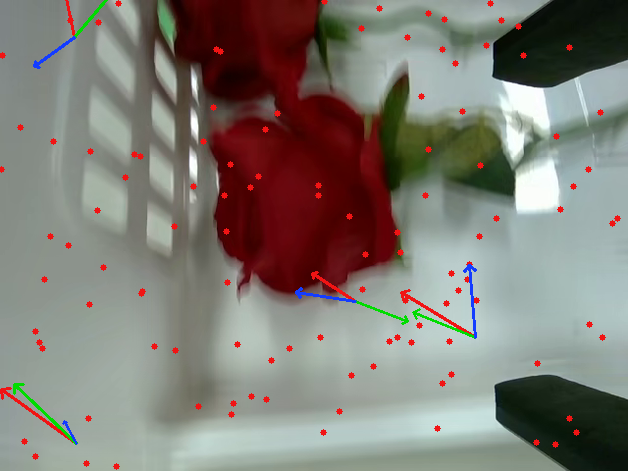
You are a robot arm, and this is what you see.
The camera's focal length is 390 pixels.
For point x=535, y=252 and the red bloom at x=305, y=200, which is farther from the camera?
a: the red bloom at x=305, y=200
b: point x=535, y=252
b
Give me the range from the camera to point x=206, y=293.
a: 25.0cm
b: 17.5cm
b
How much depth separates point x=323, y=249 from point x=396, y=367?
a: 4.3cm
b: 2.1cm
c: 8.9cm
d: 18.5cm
a
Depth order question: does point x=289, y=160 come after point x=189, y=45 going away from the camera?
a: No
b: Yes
a
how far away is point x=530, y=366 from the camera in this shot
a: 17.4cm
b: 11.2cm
a
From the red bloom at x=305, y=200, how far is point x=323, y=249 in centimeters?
1.7cm
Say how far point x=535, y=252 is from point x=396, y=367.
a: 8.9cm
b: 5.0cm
a
